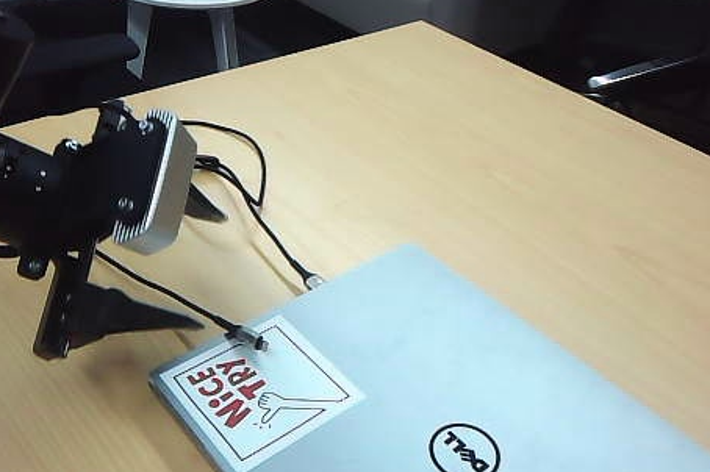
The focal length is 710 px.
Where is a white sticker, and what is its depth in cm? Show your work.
Pixel: (257, 402)
Edges: (199, 425), (317, 352)
Size in pixels = √((317 − 199)² + (425 − 352)²) = 139 px
Physical size ≈ 8.8 cm
Depth = focal length × physical size / size in pixels = 710 × 8.8 / 139 = 44.9 cm
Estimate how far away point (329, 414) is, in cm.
41.6
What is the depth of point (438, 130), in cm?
73.8
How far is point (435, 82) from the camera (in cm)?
82.5
